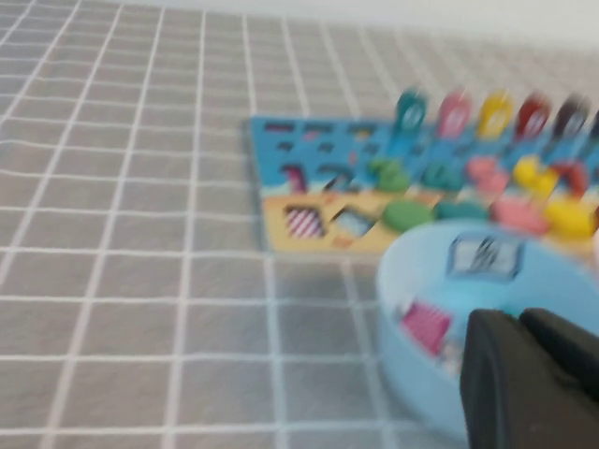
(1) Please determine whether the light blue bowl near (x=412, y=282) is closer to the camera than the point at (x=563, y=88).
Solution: yes
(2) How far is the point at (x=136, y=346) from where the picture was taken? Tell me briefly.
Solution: Estimated at 11 inches.
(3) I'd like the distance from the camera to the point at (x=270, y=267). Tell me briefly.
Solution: That's 13 inches.
